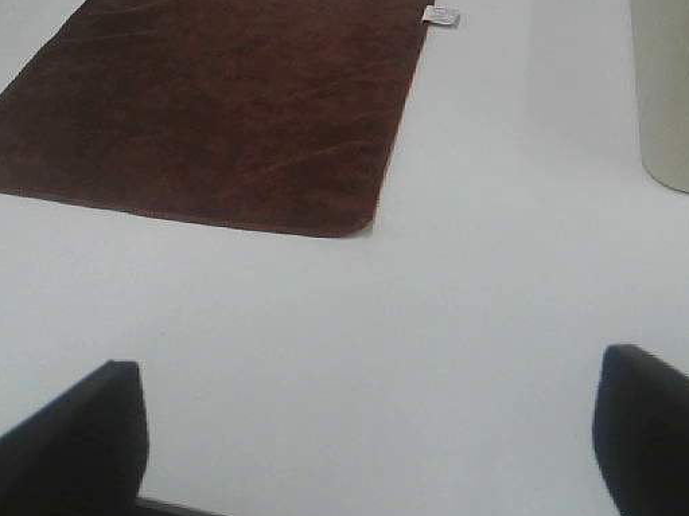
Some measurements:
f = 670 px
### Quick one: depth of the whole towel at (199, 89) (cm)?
approximately 54.0 centimeters

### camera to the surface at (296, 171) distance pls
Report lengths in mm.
approximately 478 millimeters

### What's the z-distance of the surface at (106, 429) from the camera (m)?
approximately 0.105 meters

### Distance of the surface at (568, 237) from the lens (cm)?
approximately 43.6 centimeters

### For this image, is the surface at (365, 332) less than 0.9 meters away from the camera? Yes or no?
yes

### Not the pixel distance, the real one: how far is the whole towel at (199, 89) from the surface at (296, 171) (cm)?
approximately 12.7 centimeters

